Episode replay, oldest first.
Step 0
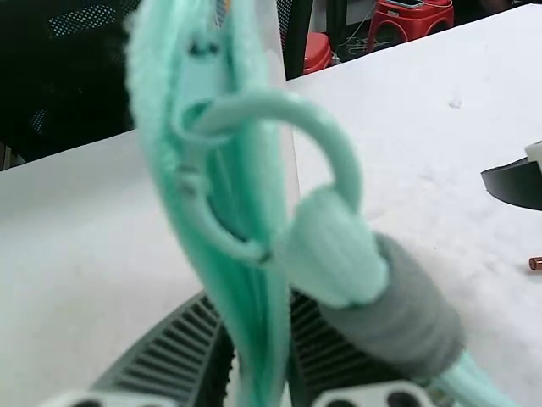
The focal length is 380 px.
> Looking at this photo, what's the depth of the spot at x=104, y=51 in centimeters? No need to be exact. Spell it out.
forty-six centimetres
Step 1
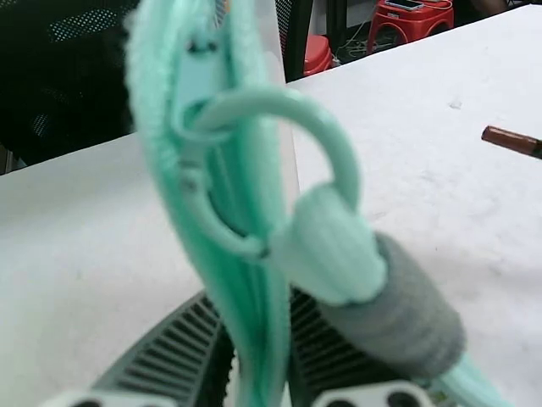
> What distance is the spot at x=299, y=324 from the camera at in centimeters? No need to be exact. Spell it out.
ten centimetres
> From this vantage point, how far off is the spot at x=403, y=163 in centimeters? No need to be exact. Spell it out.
thirty-five centimetres
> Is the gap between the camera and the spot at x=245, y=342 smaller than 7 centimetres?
no
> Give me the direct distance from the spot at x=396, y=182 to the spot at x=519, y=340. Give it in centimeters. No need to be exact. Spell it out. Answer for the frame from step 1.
fifteen centimetres
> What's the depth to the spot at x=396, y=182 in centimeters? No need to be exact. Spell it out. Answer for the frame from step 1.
thirty-three centimetres
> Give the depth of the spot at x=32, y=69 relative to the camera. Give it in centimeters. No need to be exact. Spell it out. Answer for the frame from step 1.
forty-four centimetres
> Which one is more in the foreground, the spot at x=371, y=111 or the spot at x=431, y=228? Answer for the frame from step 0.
the spot at x=431, y=228
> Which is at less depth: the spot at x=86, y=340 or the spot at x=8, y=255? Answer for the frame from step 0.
the spot at x=86, y=340
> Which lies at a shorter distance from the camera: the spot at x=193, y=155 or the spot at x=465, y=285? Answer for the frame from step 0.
the spot at x=193, y=155
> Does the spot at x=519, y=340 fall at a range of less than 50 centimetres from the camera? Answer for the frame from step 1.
yes
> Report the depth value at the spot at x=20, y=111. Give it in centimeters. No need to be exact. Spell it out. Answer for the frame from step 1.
forty-nine centimetres
